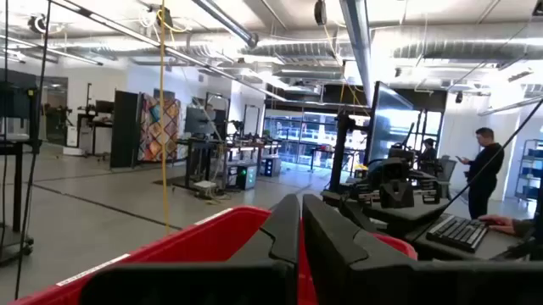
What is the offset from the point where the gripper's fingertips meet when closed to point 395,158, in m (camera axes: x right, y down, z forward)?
(0.299, -0.012, 0.584)

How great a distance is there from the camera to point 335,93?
5.587m

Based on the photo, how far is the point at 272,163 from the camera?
5884 millimetres

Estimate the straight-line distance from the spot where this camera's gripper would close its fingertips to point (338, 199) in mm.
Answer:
1239

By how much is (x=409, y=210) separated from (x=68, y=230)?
119.72 inches

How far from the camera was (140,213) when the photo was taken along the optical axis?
3.301 m

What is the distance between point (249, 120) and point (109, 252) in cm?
396.9

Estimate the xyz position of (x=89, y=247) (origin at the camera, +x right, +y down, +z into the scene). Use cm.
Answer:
(-162.3, 81.9, 239.4)

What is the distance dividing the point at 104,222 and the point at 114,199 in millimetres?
809

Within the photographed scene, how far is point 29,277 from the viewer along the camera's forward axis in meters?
1.920

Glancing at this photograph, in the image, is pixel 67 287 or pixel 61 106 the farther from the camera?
pixel 61 106

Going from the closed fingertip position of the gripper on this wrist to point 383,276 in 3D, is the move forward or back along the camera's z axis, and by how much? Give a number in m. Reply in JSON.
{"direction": "back", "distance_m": 0.063}

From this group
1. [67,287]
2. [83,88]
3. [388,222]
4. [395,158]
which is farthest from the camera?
[83,88]

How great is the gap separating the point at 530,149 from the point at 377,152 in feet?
17.055

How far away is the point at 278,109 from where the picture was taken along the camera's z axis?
5846mm

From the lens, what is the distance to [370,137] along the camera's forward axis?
1206 millimetres

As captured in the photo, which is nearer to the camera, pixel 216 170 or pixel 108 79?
pixel 216 170

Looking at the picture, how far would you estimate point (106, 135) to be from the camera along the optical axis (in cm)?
552.5

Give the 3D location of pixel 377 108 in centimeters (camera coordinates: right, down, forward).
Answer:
(46.2, -20.8, 121.2)

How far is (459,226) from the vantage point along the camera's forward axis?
115.7 centimetres

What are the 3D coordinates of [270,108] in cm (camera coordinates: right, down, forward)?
(-7.4, -99.1, 589.3)

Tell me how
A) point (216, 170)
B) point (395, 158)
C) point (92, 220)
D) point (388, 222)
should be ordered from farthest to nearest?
point (216, 170)
point (92, 220)
point (388, 222)
point (395, 158)

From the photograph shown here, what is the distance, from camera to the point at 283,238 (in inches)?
2.72

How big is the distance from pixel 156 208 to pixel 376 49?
3.631 m

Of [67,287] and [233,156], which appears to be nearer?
[67,287]

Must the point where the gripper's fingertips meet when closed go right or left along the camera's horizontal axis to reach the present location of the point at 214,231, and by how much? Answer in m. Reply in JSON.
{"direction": "left", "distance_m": 0.141}

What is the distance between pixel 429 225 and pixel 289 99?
4.879 meters
